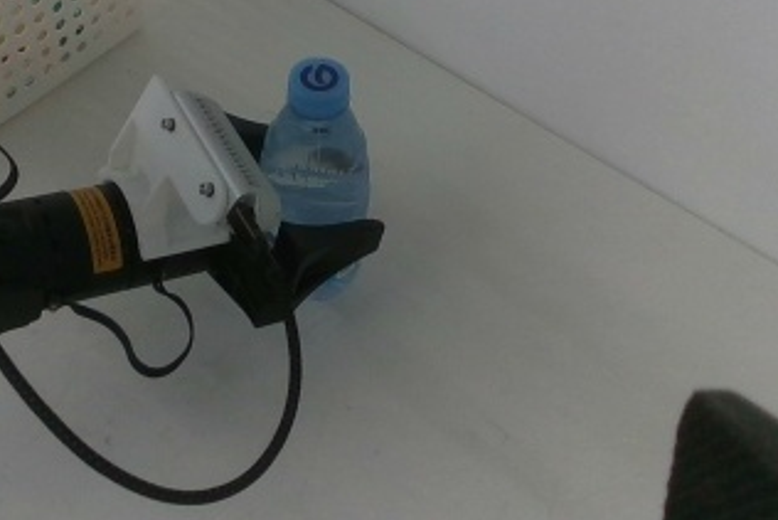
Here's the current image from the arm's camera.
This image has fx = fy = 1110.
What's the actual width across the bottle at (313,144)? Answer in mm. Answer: Just about 52 millimeters.
